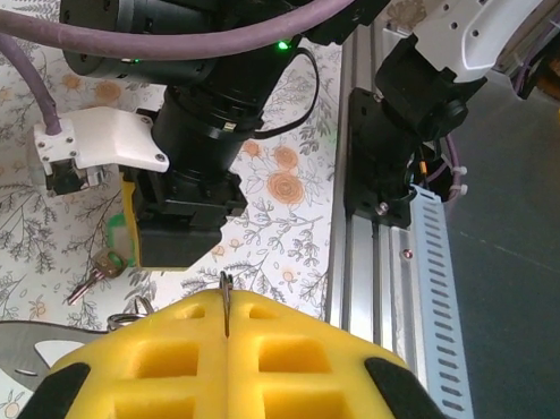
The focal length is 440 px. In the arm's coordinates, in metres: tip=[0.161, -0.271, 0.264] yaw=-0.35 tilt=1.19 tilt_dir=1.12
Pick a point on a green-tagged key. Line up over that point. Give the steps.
Green-tagged key: pixel (109, 257)
Going straight down, the gripper lands: below the image
Gap right in the image ≈ -0.032 m
Gap up in the image ≈ 0.134 m
Image right, in the arm's axes = (cos(yaw), sin(yaw)) = (cos(-0.35), sin(-0.35)) = (0.939, -0.343)
Image up, in the arm's axes = (-sin(yaw), cos(yaw)) = (0.343, 0.939)
Move = gap right · image right + gap up · image up = -0.032 · (0.939, -0.343) + 0.134 · (0.343, 0.939) = (0.016, 0.137) m
Target = tip + move = (0.161, -0.271) + (0.016, 0.137) = (0.177, -0.134) m
Length of the move = √(0.016² + 0.137²) = 0.138 m
Lined up before the move (within 0.02 m)? 0.138 ≥ 0.02, so no
